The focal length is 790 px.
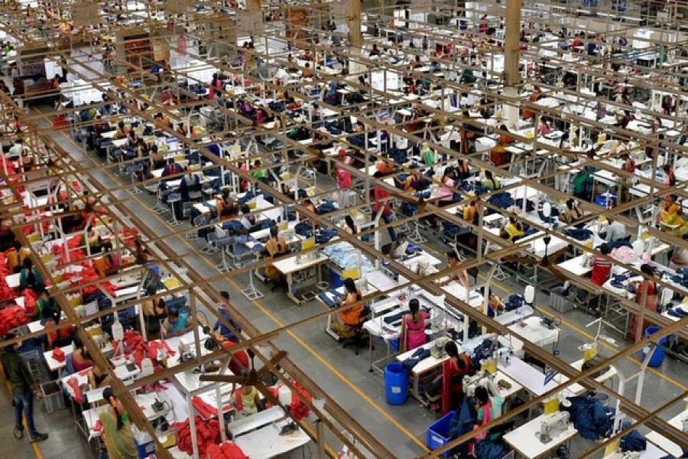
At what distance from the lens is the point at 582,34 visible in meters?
34.4

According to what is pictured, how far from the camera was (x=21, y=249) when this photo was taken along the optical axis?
16.5m

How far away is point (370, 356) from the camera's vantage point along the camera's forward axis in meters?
14.2

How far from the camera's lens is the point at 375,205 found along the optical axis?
682 inches

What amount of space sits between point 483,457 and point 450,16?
24.4 meters

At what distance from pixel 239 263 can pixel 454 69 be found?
35.5 feet

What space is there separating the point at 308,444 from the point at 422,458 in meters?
6.43

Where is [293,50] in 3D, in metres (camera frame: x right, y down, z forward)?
(-1.99, -6.98, 30.95)

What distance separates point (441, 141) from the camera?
881 inches

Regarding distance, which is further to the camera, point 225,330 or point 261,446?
point 225,330

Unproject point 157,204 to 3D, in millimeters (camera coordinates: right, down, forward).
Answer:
(-5108, -682, 21734)

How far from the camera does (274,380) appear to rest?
13.3 meters

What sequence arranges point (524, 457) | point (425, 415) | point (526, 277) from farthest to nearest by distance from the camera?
point (526, 277)
point (425, 415)
point (524, 457)

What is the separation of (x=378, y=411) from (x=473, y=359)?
71.6 inches

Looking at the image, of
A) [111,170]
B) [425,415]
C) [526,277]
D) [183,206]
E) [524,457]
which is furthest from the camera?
[111,170]

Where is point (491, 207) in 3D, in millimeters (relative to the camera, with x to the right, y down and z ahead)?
(2145, -316, 11484)

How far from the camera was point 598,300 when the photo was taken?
15.9m

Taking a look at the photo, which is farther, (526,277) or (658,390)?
(526,277)

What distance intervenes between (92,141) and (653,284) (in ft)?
62.1

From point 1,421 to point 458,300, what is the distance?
846 cm

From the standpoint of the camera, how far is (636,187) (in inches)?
739

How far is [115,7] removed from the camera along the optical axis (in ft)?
139

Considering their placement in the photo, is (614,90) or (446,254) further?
(614,90)
